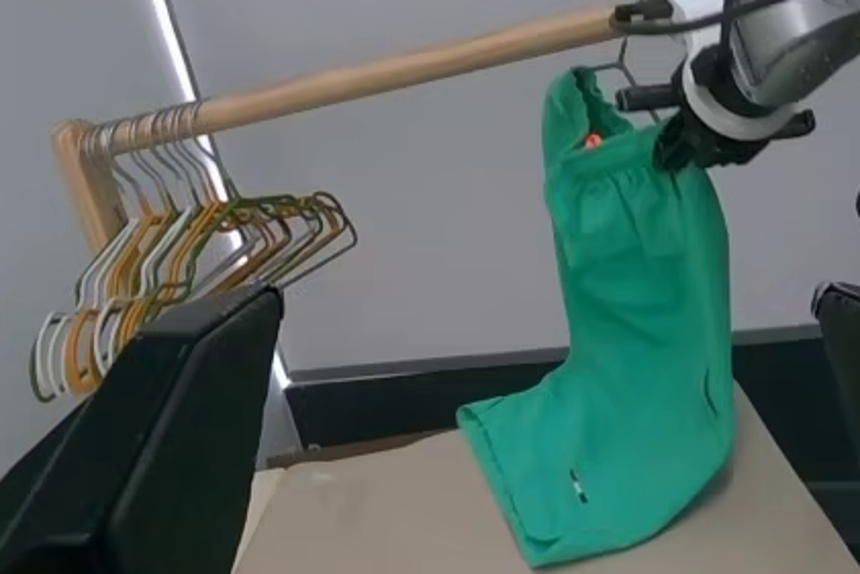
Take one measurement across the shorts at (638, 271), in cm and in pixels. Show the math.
True size ~ 28.2 cm
Edge pixels: (558, 565), (682, 112)
Size in the image = sqrt((682 - 558)**2 + (565 - 112)**2) = 470 px
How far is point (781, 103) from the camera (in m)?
0.426
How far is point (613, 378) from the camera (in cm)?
62.4
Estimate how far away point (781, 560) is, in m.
0.431
